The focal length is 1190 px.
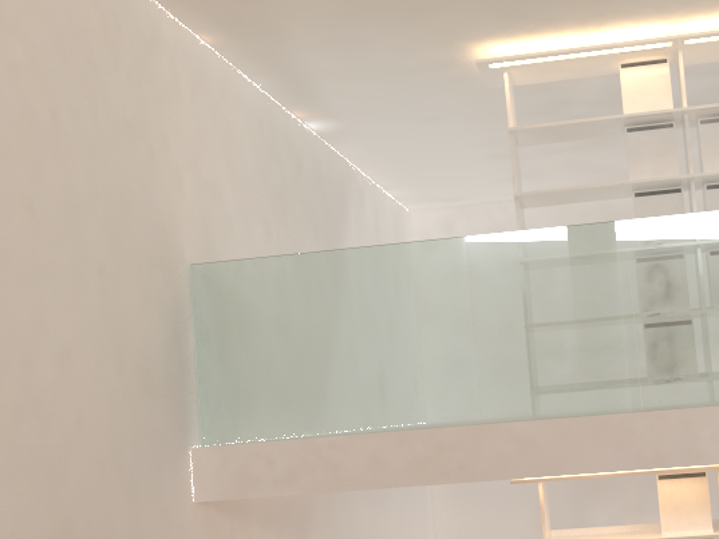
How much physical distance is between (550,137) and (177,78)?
1961 mm

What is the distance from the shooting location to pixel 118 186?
4494 millimetres

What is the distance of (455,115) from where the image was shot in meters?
7.18

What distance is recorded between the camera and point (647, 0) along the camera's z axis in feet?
17.5

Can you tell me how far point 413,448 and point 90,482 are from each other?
1286 mm

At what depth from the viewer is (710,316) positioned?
4560mm

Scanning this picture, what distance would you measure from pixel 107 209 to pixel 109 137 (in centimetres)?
28

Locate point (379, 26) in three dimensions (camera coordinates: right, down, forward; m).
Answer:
(0.10, -1.11, 5.50)

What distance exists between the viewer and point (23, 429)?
3.62 m

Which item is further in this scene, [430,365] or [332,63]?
[332,63]

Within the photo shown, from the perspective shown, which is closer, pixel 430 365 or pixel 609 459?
pixel 609 459

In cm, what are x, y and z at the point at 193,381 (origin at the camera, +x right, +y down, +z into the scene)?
(-69, 47, 500)

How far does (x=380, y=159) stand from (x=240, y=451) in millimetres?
3787

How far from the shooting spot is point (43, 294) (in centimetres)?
384

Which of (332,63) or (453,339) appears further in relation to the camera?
(332,63)

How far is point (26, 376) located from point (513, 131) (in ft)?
9.93

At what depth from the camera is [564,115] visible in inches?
289

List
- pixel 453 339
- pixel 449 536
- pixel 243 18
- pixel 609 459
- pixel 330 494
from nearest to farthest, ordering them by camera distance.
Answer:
pixel 609 459
pixel 453 339
pixel 243 18
pixel 330 494
pixel 449 536

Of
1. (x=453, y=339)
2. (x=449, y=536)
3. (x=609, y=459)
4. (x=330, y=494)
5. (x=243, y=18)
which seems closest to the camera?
(x=609, y=459)

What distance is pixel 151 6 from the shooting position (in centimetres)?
502

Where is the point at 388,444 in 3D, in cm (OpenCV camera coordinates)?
(12, 70, 469)

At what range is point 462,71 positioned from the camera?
628cm

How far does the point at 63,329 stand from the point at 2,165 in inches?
22.8
